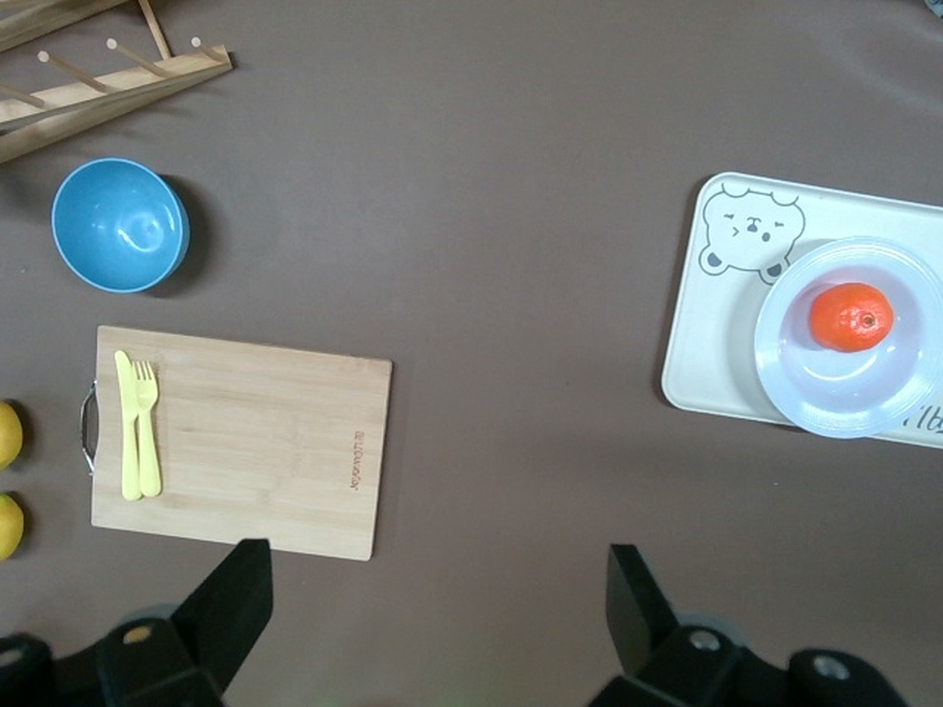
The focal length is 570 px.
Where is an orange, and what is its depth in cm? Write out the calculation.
Position in the image: (852, 315)
Endpoints: (851, 283), (851, 351)
Apparent size = 351 − 283 = 68 px
Actual size ≈ 7.2 cm
Distance = focal length × actual size / apparent size = 570 × 7.2 / 68 = 60.4 cm
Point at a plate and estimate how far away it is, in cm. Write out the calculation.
Position in the image: (836, 394)
Endpoints: (848, 237), (848, 438)
Apparent size = 438 − 237 = 201 px
Actual size ≈ 22.6 cm
Distance = focal length × actual size / apparent size = 570 × 22.6 / 201 = 64.1 cm
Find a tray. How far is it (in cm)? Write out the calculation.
Position in the image: (270, 433)
Endpoints: (98, 426), (380, 461)
Apparent size = √((380 − 98)² + (461 − 426)²) = 284 px
Actual size ≈ 32.7 cm
Distance = focal length × actual size / apparent size = 570 × 32.7 / 284 = 65.6 cm
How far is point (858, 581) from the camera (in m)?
0.687
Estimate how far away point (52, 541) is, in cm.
67.9
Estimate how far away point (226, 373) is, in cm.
64.2
